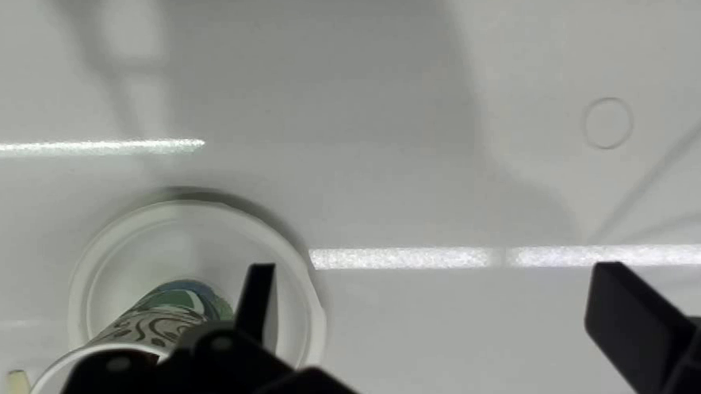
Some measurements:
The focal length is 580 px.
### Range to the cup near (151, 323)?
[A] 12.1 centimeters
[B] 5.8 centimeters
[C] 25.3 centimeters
[C]

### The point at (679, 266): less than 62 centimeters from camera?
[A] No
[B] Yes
[B]

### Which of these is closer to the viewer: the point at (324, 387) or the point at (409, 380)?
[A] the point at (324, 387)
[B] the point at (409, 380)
[A]

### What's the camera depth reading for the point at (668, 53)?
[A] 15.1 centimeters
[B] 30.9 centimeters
[B]

